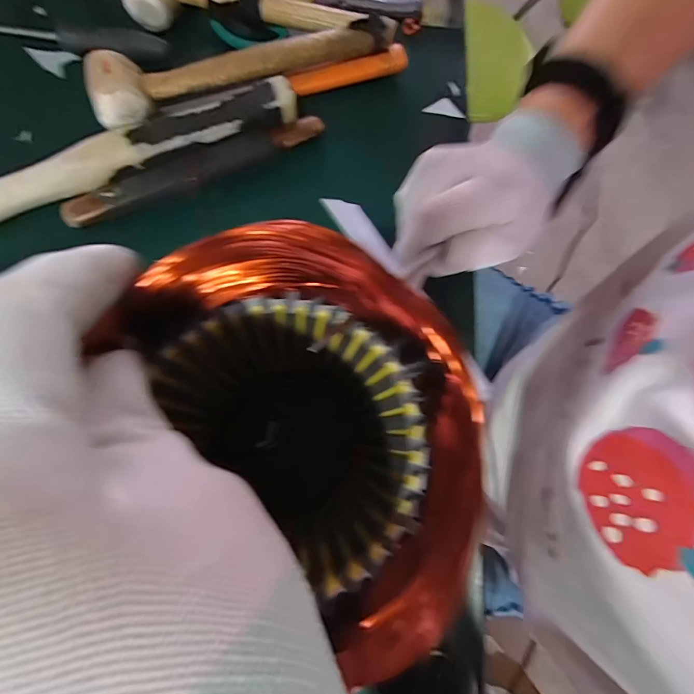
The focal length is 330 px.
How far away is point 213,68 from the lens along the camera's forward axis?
29.3 cm

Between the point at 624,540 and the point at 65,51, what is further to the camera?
the point at 65,51

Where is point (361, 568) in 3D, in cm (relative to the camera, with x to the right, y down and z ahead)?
(0.5, 7.7, 11.6)

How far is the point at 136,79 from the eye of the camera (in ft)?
0.912

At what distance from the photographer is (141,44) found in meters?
0.318

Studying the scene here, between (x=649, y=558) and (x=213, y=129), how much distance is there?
1.317ft

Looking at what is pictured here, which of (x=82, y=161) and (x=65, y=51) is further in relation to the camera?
(x=65, y=51)

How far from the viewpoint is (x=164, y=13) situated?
1.056 ft

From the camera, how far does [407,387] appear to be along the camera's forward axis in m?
0.132

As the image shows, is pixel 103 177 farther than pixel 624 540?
Yes

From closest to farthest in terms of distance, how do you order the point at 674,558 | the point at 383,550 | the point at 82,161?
the point at 383,550 → the point at 674,558 → the point at 82,161

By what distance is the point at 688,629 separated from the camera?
0.434ft

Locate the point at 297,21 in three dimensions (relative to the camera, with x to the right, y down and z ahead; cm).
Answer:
(-4.8, -31.7, 32.5)

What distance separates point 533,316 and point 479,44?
600 mm

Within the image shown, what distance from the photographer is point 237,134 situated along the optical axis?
0.960 feet

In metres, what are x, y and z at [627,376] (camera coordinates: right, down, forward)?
(0.152, 0.016, 0.181)

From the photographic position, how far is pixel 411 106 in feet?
1.097

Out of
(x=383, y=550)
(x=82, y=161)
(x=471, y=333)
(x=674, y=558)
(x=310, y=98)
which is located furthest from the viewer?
(x=471, y=333)

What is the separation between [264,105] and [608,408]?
0.342 metres

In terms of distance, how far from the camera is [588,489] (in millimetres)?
183

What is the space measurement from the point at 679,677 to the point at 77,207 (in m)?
0.453

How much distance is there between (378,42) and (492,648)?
104.0 cm

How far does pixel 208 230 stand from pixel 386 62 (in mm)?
233
